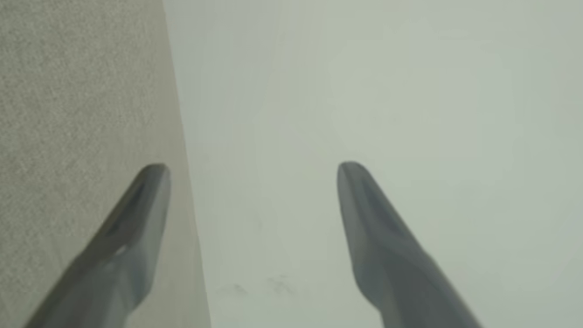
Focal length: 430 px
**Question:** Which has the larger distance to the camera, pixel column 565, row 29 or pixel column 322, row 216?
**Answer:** Pixel column 322, row 216

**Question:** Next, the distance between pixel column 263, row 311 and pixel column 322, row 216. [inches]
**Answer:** ~13.2 in

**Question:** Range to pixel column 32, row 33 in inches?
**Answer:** ~7.1 in

